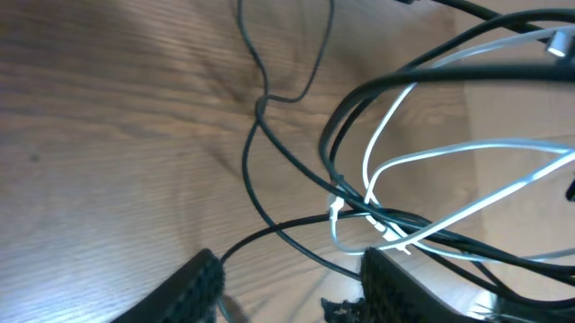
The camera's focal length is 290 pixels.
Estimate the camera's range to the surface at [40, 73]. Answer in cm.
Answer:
20.4 cm
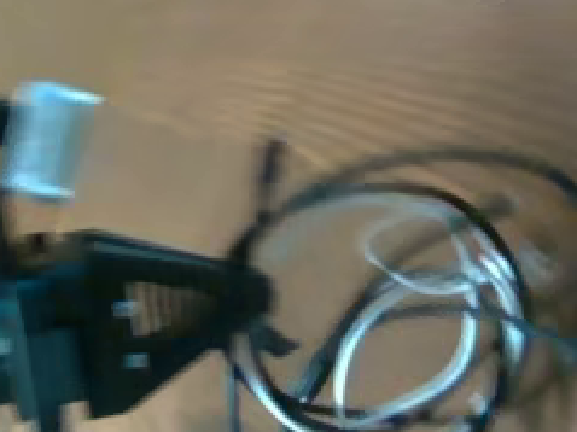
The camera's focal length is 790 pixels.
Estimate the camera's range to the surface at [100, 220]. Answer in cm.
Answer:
88.4 cm
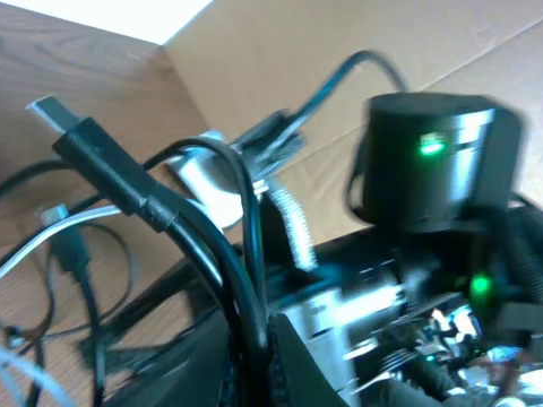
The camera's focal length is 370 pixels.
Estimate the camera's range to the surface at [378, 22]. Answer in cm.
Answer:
75.0 cm
